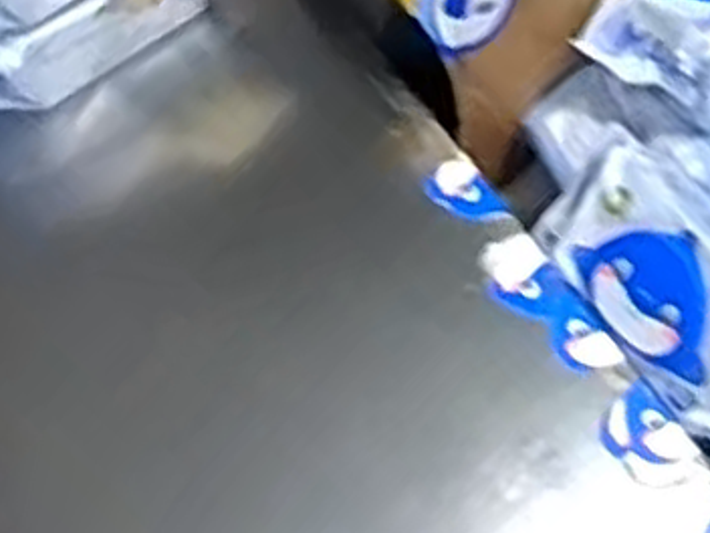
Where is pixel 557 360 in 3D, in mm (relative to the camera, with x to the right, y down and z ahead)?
(128, 59, 810)

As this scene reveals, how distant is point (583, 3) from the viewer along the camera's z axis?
927mm

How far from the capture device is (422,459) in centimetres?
78.3

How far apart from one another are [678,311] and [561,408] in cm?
9.4

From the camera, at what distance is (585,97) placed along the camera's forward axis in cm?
99.3

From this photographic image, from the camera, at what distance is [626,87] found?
3.105ft

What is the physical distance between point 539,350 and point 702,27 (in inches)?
9.85

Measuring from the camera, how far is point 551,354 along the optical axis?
811 millimetres

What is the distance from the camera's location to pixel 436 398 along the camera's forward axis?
0.801 meters

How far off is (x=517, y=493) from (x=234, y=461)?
17.6cm

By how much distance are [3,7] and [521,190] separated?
0.426 m

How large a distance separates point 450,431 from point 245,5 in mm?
369

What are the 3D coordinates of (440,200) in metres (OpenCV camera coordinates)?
(0.058, -0.043, 0.867)

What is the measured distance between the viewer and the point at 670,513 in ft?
2.512

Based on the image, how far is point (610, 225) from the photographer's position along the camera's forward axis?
32.82 inches

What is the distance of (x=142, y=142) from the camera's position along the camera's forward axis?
3.218 ft

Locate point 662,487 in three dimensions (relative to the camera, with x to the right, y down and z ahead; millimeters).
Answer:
(186, 133, 773)
